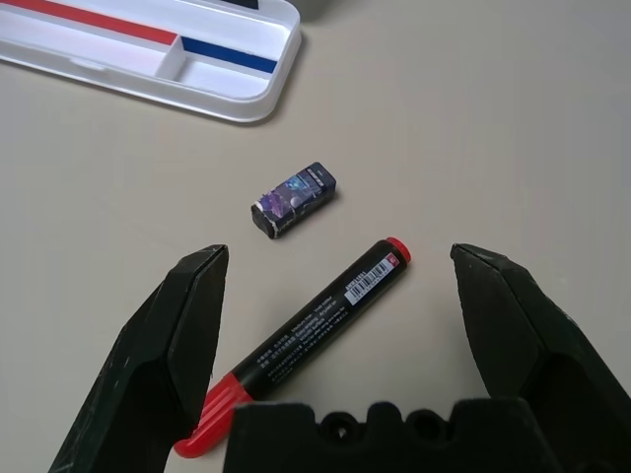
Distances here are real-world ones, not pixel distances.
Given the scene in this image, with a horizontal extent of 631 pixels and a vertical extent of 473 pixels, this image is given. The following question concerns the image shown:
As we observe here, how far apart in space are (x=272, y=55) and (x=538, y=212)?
0.175 metres

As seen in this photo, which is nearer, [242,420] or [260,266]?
[242,420]

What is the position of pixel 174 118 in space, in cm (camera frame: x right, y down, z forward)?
(-7.6, -6.6, 21.6)

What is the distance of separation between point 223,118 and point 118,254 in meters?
0.094

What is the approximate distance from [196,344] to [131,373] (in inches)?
0.85

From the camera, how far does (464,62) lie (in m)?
0.248

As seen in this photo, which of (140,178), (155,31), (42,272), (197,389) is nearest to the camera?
(197,389)

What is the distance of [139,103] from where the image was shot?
21.7cm

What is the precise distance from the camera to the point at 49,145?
198 millimetres

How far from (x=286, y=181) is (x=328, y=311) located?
0.222 feet

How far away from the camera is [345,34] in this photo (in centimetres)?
25.1

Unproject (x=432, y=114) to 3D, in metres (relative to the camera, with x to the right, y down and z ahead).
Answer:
(0.071, -0.072, 0.228)

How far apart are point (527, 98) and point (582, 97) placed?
3.7 cm

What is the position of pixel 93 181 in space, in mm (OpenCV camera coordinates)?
(-108, -27, 192)

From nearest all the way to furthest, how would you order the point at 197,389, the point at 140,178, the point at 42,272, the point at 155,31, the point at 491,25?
the point at 197,389, the point at 42,272, the point at 140,178, the point at 155,31, the point at 491,25

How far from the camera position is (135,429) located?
2.75 inches

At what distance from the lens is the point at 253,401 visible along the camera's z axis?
6.23 inches

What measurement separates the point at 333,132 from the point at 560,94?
15.0cm

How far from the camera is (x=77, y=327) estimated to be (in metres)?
0.164

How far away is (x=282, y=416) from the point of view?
0.198ft

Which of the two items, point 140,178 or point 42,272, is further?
point 140,178

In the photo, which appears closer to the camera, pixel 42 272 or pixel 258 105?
pixel 42 272

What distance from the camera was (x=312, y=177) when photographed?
19.7cm
